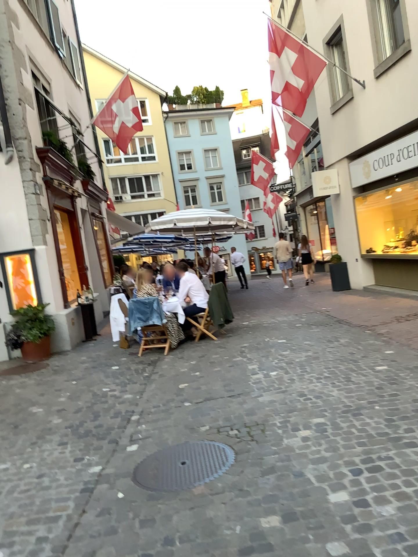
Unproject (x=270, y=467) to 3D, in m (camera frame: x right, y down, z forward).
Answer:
(0.40, 1.25, 2.97)

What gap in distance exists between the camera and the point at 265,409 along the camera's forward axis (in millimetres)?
4023

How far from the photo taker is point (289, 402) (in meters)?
4.06

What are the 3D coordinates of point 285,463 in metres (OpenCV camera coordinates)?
(0.50, 1.23, 2.99)

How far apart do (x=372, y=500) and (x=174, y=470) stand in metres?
1.31

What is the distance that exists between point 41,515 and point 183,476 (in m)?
0.89

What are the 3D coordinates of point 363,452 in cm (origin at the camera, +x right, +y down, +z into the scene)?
(99, 115, 296)

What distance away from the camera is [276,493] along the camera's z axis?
265 cm

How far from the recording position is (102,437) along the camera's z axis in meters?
3.95

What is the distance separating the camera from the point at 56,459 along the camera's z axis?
3594 millimetres

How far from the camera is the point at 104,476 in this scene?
3.24 metres

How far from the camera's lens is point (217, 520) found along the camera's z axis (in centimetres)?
249

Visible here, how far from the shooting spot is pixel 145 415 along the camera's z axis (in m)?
4.38

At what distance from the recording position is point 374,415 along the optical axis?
11.5 feet
